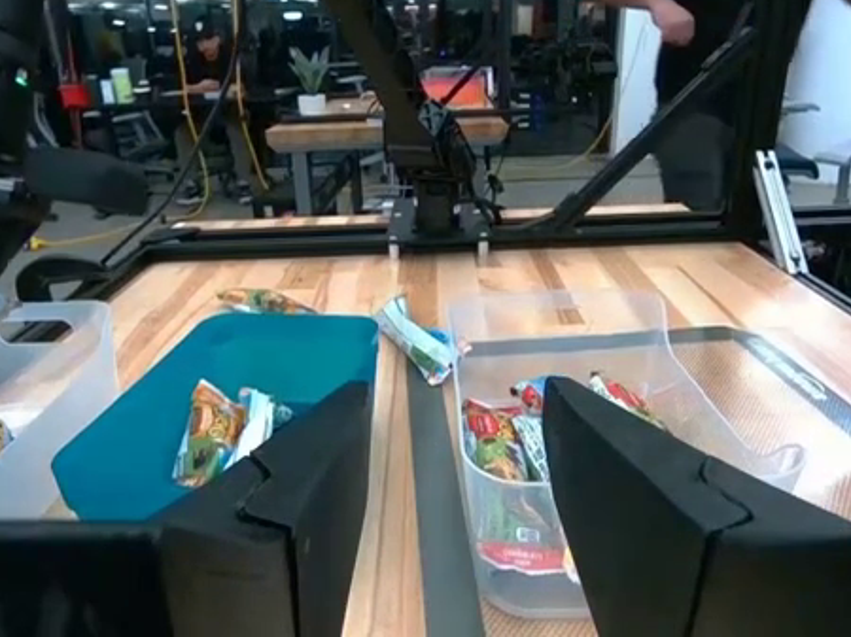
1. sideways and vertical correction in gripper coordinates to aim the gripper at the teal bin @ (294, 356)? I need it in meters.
Left by 0.091 meters, down by 0.130 meters.
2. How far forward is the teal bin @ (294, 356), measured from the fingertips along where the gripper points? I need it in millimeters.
Approx. 302 millimeters.
